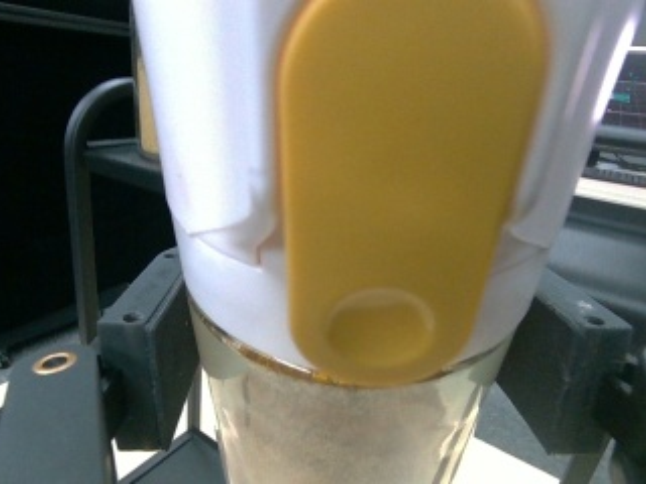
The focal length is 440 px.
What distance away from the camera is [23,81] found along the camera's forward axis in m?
1.065

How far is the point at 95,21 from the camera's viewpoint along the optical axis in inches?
48.29

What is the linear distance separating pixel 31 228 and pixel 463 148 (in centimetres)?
139.8

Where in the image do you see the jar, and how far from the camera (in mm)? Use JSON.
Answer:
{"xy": [356, 424], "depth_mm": 65}

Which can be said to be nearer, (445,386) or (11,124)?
(445,386)

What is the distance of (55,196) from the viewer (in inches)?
47.97

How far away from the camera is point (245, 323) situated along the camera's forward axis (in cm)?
6.0

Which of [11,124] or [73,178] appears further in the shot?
[11,124]

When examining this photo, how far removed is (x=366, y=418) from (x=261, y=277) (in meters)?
0.027

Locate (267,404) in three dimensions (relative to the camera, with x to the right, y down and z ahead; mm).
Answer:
(-9, 25, 67)

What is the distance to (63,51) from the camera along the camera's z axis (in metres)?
1.153

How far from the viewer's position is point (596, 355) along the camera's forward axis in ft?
0.239

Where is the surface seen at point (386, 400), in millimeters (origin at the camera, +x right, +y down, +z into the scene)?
(9, 23, 63)

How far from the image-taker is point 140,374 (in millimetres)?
69

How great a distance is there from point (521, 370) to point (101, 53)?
1.501 metres

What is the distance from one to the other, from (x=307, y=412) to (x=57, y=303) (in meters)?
1.497

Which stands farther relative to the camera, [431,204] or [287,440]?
[287,440]

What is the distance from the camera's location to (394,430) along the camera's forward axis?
2.65 inches
